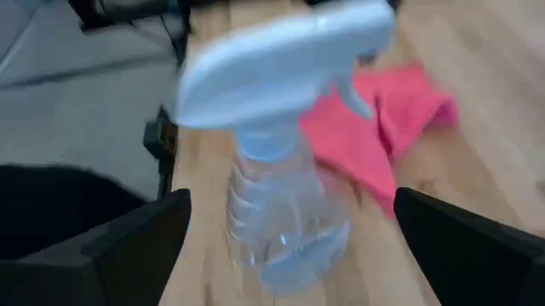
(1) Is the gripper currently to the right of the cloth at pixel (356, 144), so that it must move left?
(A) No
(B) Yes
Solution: A
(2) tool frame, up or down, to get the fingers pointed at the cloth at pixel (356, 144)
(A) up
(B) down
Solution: B
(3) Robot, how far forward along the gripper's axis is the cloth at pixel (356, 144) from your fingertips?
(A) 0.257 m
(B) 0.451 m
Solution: A
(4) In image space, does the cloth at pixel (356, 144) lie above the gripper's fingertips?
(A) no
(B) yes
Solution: B
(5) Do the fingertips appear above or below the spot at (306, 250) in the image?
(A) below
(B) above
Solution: B
